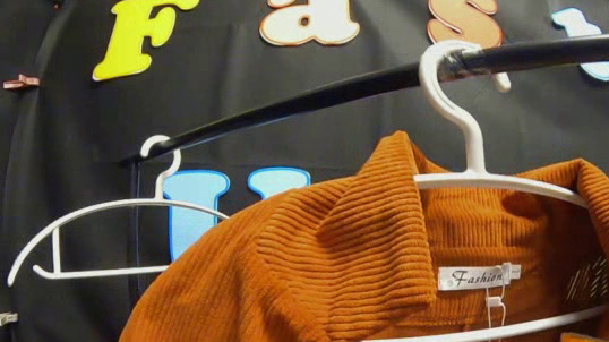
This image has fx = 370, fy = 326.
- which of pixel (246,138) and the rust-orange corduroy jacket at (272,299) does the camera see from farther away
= pixel (246,138)
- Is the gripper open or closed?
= Can't tell; no gripper is visible.
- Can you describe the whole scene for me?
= A rust-orange corduroy garment hangs from a white hanger on a black rail, while another white hanger to the left is empty. Behind them is a black backdrop with large cut-out letters in yellow, white, brown and light blue. A small clip is visible at the left edge.
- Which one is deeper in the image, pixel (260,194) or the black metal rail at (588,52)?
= pixel (260,194)
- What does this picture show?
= It shows clothes hangers on a rail, one of them holding a garment, in front of a dark backdrop decorated with colourful letters.
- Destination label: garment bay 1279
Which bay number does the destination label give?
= The label gives bay number 1279.
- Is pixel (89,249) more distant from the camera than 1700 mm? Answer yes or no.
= No.
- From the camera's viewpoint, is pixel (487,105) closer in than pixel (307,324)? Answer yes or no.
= No.
